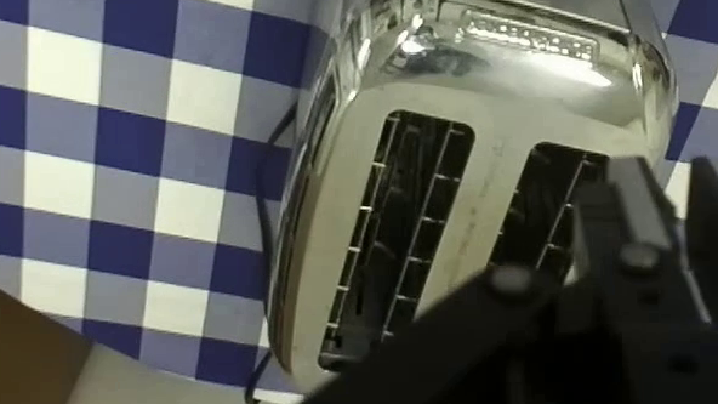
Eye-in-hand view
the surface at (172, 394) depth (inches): 43.7
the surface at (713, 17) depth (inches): 19.4
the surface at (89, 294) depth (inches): 25.6
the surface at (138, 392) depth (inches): 44.8
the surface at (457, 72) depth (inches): 12.8
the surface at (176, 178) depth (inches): 23.3
